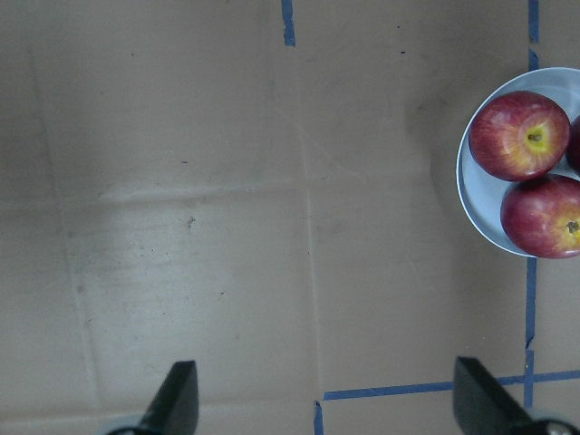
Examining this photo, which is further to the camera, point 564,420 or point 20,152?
point 564,420

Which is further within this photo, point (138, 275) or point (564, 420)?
point (564, 420)

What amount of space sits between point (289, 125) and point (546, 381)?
40.2 centimetres

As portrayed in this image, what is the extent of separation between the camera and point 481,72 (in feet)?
1.34

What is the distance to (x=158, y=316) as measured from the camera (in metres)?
0.45

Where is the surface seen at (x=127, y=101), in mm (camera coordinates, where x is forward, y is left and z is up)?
(411, 160, 116)

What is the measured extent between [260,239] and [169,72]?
0.612 ft

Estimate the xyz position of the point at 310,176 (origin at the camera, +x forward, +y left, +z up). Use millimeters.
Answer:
(426, -19, 43)

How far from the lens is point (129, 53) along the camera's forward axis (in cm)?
40.4

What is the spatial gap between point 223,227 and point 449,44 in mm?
285

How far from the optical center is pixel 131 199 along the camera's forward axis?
0.43 m

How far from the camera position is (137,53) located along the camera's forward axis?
0.40m

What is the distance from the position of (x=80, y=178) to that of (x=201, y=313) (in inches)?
7.28

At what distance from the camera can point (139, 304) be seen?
44.6cm

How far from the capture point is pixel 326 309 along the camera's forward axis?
45.1cm

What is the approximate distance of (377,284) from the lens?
0.45 m
